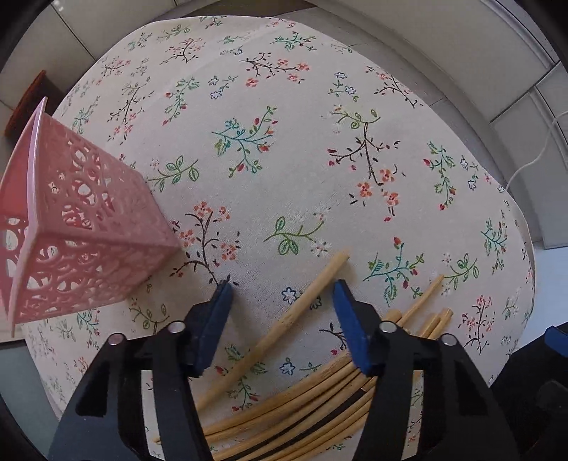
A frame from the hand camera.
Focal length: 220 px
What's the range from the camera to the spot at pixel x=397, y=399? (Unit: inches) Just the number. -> 1.7
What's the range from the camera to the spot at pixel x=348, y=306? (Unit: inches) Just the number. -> 3.7
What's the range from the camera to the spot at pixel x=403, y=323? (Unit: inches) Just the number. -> 4.5
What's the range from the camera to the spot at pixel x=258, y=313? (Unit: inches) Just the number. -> 4.7
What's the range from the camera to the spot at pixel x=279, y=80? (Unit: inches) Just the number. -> 5.6
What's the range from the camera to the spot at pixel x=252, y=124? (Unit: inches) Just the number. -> 5.3
